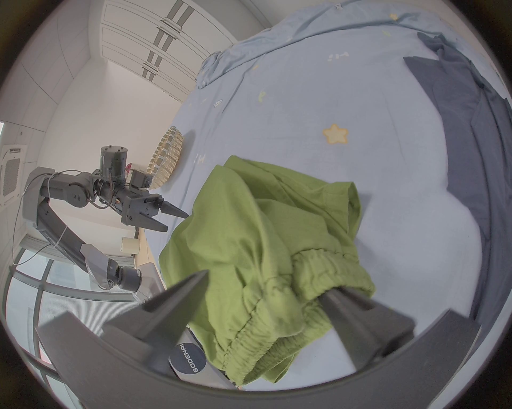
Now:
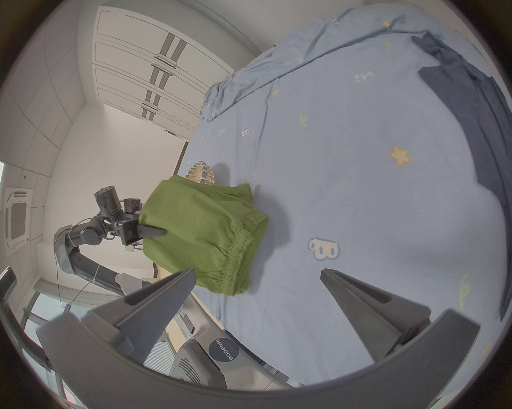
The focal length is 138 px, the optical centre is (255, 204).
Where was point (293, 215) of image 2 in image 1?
hidden
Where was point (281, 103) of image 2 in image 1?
[254, 77]
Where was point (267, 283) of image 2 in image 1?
hidden
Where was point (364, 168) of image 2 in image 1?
[290, 145]
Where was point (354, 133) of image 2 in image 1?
[297, 109]
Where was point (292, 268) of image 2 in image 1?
hidden
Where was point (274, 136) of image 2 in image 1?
[234, 109]
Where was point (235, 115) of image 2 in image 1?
[218, 86]
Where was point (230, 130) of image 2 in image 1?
[209, 100]
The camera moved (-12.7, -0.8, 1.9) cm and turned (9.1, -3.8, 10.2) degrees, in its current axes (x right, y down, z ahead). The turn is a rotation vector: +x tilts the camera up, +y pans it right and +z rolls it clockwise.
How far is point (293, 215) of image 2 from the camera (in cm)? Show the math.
Same point in image 1: hidden, so can't triangulate
Estimated depth ≈ 25.9 cm
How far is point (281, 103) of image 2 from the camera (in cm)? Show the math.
Same point in image 1: (254, 77)
Lens distortion: too large to triangulate
Estimated depth ≈ 37.3 cm
